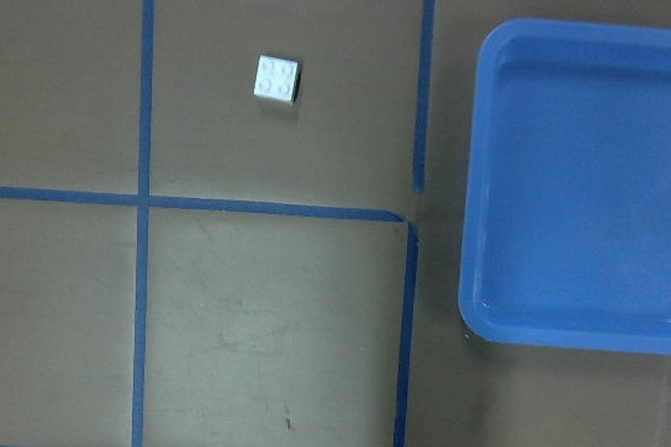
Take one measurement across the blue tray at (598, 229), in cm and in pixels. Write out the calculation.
Real span: about 26.0 cm
Edges: (593, 347), (616, 26)
Span in pixels = sqrt((616 - 593)^2 + (347 - 26)^2) = 322 px
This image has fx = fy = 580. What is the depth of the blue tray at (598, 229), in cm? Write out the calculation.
Depth = focal length * real span / span in pixels = 580 * 26.0 / 322 = 46.8 cm
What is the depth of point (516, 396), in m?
0.53
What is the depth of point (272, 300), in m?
0.52
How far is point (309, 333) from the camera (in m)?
0.52
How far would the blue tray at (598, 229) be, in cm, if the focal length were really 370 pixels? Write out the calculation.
Depth = focal length * real span / span in pixels = 370 * 26.0 / 322 = 29.9 cm
